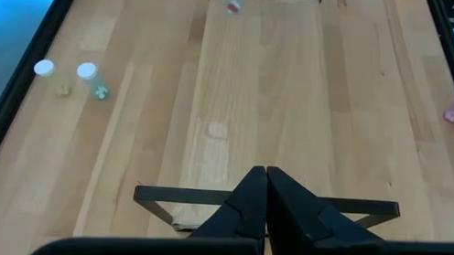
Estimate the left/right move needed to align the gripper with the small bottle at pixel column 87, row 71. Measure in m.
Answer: left: 0.23 m
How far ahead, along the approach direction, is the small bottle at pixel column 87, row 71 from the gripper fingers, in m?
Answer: roughly 0.33 m
